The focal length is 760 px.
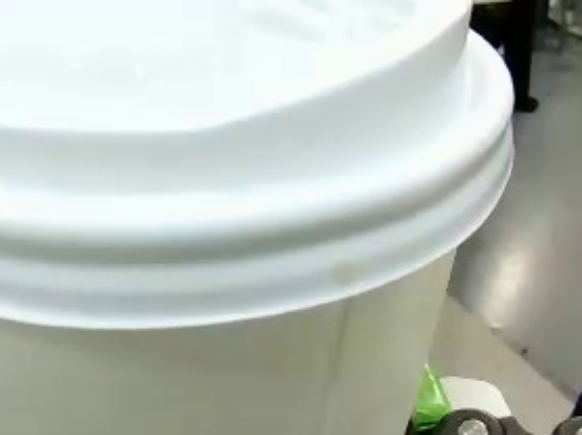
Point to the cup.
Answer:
(170, 218)

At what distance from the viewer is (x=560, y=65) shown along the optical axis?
4035 millimetres

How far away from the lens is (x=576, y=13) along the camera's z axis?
4922 mm

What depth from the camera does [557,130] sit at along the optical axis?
3.327 metres

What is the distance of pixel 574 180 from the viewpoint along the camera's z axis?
9.685ft
